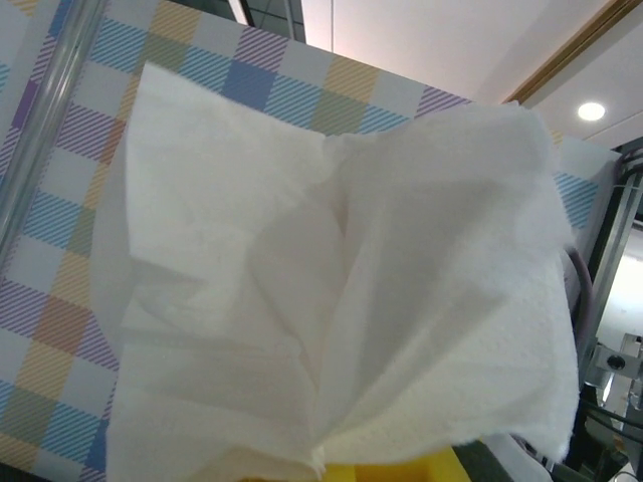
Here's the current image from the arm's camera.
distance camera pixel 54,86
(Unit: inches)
around 28 inches
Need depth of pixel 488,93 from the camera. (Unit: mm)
around 2537 millimetres
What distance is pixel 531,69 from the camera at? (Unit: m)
around 2.19 metres
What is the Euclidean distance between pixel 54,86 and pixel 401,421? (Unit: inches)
around 34 inches
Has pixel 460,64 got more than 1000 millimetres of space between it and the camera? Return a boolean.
true
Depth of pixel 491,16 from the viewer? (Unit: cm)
around 189 centimetres
